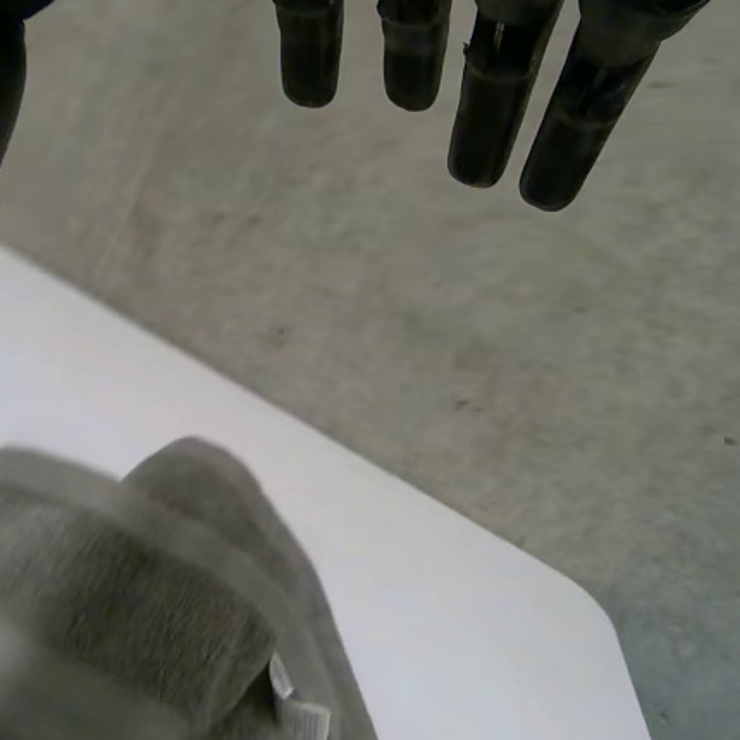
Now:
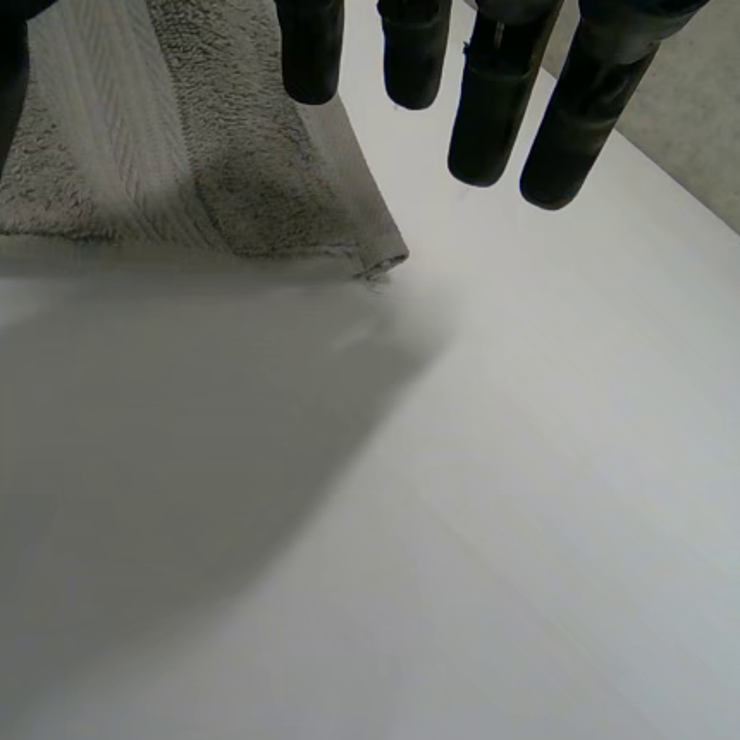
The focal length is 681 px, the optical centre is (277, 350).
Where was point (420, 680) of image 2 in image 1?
out of view
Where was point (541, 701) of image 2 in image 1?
out of view
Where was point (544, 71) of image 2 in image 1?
[208, 369]
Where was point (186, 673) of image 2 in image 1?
out of view
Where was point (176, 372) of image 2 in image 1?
out of view
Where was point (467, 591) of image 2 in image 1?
out of view
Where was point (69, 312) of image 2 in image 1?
out of view
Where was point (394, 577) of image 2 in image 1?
out of view
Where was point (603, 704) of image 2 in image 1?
out of view
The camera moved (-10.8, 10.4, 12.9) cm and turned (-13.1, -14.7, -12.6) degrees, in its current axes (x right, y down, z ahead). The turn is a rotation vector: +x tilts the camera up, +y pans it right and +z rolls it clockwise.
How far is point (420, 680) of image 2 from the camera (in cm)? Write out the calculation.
In image 1: out of view, so can't triangulate
Depth ≈ 14.4 cm
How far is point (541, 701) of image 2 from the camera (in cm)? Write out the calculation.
In image 1: out of view, so can't triangulate
Depth ≈ 15.7 cm
